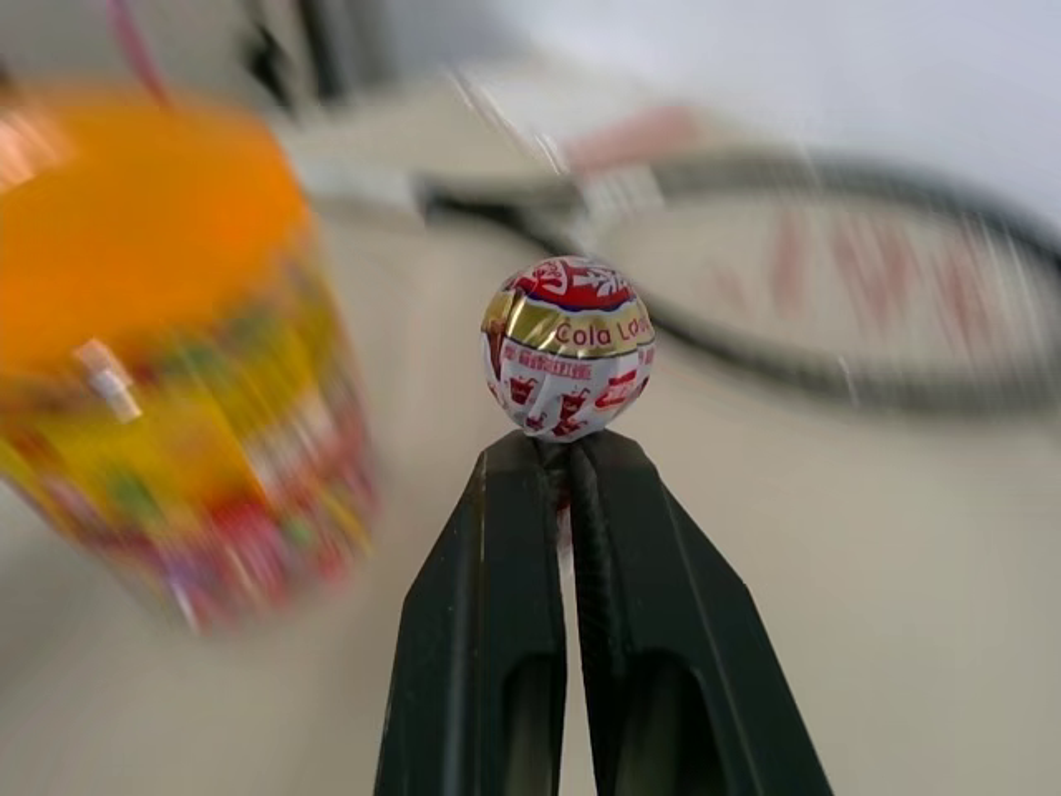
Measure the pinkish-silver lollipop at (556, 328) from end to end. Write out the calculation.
Physical span ≈ 2.4 cm
Opposite edges: (527, 269), (606, 427)
Apparent span = √((606 - 527)² + (427 - 269)²) = 177 px
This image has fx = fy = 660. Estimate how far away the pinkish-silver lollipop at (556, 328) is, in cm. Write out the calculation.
Distance = focal length · physical span / apparent span = 660 · 2.4 / 177 = 8.9 cm
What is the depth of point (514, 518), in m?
0.072
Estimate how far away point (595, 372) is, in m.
0.084
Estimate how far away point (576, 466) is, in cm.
8.5
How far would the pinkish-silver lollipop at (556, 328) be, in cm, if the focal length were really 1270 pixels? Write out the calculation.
Distance = focal length · physical span / apparent span = 1270 · 2.4 / 177 = 17.2 cm
